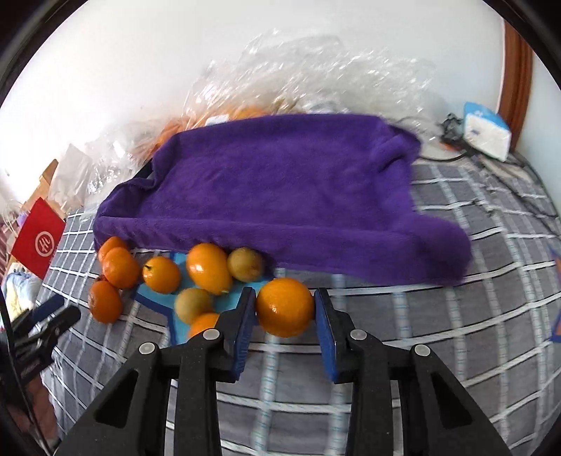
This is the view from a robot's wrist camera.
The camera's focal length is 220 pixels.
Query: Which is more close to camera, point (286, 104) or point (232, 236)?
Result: Pretty sure it's point (232, 236).
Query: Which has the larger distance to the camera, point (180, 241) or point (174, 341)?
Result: Point (180, 241) sits farther back.
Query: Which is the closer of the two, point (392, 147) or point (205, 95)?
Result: Pretty sure it's point (392, 147).
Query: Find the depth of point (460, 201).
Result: Depth: 16.3 cm.
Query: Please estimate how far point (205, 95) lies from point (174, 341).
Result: Straight line: 40.1 cm.
